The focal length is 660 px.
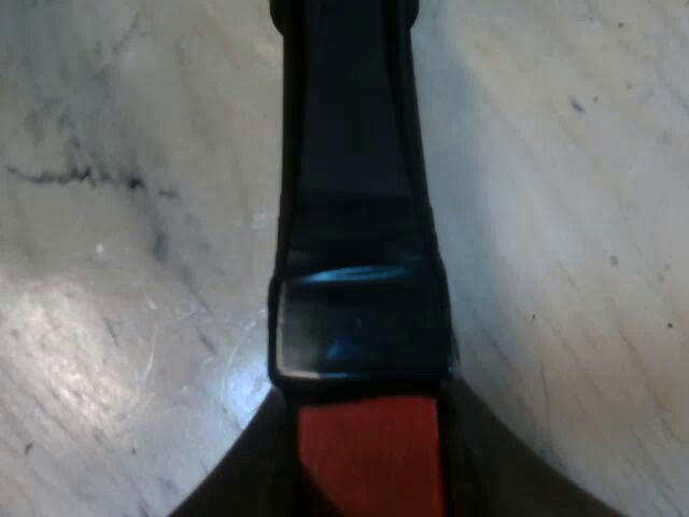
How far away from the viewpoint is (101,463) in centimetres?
13.9

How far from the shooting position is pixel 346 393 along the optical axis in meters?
0.09

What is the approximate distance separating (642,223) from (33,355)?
139 millimetres

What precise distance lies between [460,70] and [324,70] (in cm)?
7.1

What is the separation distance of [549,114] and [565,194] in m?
0.02

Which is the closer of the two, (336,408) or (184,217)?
(336,408)

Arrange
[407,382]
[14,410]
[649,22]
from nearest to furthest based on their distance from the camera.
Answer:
[407,382]
[14,410]
[649,22]

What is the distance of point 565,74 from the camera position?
0.16 m

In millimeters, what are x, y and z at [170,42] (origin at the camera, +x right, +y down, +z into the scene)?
(-44, -55, 159)

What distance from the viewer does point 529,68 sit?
161 millimetres

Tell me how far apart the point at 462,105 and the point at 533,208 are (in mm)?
30

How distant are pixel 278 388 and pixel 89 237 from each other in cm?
8.2

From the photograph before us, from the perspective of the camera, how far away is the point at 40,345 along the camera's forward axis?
14.4cm

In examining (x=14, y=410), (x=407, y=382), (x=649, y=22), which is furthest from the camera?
(x=649, y=22)

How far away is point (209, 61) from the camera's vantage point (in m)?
0.16

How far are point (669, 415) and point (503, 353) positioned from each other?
38 millimetres

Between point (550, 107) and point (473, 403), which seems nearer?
point (473, 403)

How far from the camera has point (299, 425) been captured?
0.09 metres

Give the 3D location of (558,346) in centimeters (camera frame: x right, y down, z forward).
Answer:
(4.5, 1.7, 14.7)

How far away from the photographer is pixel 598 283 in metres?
0.15

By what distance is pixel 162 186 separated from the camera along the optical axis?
15.2 cm

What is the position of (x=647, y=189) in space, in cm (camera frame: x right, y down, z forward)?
(6.9, -1.9, 15.5)
